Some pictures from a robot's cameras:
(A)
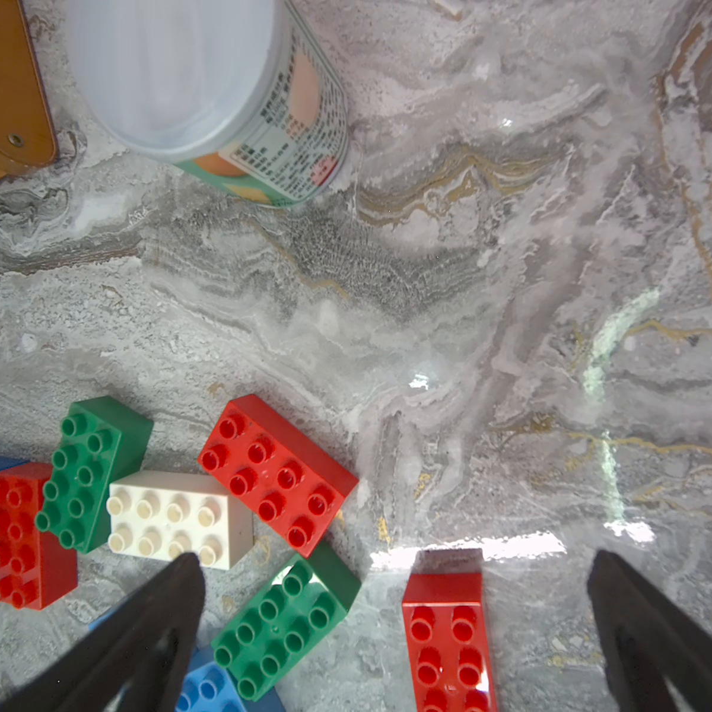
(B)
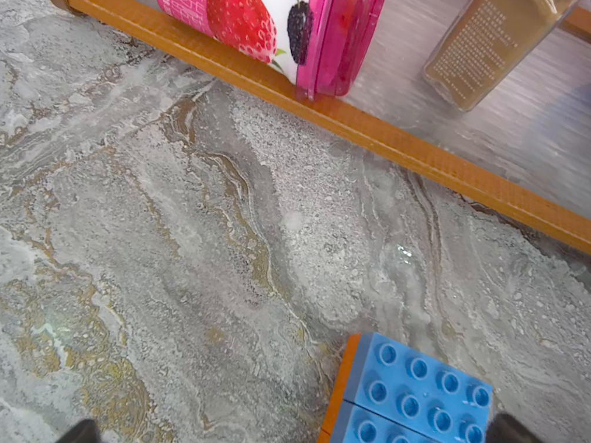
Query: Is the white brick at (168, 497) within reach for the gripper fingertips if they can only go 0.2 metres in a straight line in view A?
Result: yes
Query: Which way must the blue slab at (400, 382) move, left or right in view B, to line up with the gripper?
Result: left
